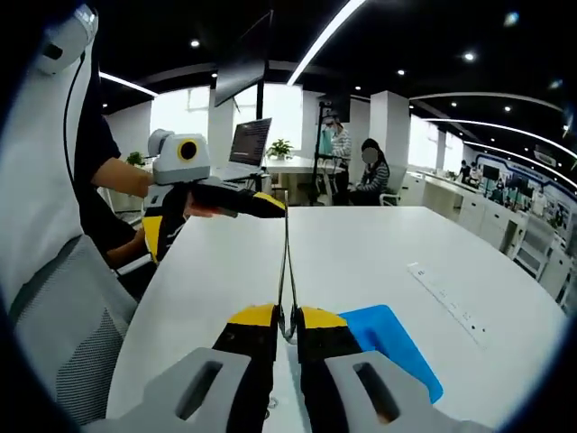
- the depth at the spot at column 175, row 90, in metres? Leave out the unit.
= 3.187
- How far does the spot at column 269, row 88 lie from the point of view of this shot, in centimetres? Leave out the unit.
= 364.2
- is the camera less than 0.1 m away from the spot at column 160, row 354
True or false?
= False
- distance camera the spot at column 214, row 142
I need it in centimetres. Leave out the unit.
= 397.2
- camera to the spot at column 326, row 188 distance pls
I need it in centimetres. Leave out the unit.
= 233.0
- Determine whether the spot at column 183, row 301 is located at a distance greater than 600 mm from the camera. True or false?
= False
